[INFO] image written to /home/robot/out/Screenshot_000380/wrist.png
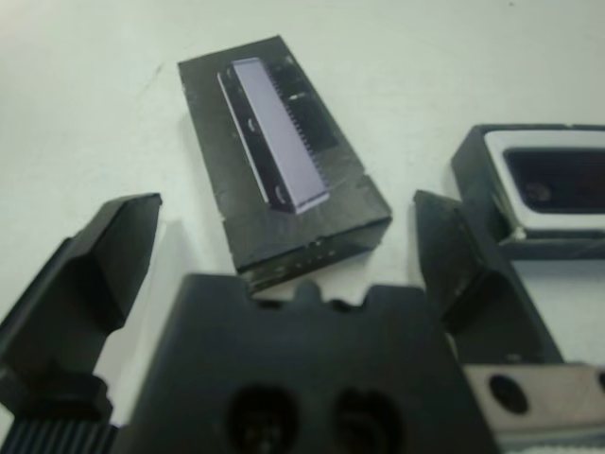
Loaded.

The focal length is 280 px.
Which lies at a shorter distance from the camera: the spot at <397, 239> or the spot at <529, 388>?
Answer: the spot at <529, 388>
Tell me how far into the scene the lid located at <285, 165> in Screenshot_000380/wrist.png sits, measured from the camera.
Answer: 4.0 inches
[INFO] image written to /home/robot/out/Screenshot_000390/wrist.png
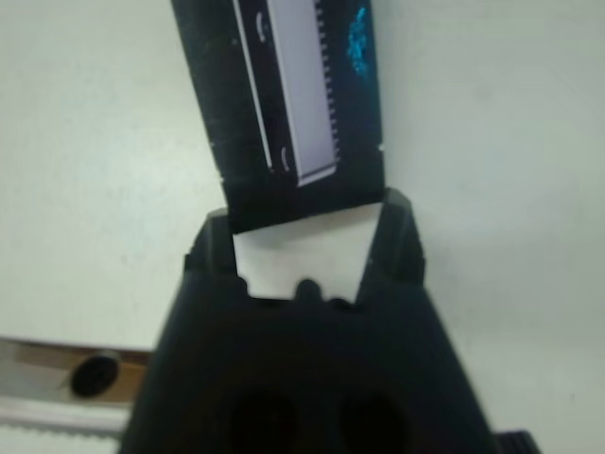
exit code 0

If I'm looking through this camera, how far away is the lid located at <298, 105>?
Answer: 3.6 inches
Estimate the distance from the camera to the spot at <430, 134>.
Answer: 4.6 inches
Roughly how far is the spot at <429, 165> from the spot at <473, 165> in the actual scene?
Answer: 0.7 inches
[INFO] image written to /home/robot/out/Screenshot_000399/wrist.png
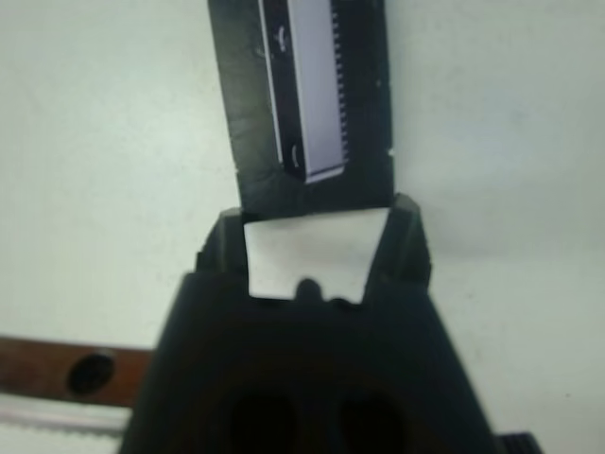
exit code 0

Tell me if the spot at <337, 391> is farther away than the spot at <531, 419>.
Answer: no
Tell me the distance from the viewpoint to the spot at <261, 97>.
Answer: 4.3 inches
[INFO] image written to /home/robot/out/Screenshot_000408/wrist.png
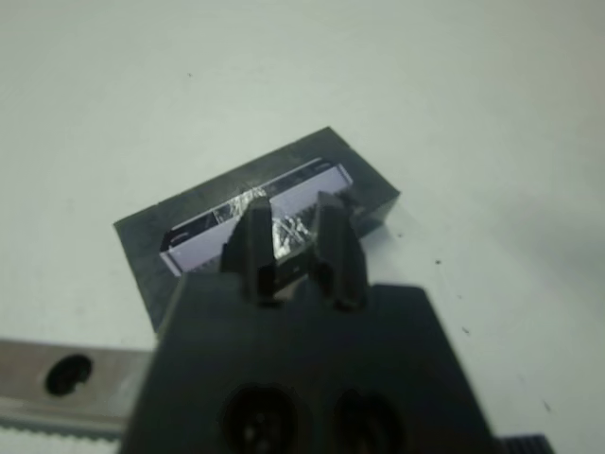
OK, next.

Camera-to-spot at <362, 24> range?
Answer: 8.7 inches
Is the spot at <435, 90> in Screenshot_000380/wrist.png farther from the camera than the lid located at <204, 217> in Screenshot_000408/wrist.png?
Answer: yes
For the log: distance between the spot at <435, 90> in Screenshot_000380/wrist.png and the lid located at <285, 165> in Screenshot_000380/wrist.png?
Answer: 4.1 inches
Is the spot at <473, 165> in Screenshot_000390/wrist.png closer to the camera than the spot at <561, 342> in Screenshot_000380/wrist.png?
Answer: no
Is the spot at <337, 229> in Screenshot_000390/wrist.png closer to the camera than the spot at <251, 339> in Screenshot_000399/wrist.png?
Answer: no
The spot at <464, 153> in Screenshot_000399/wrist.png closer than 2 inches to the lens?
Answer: no
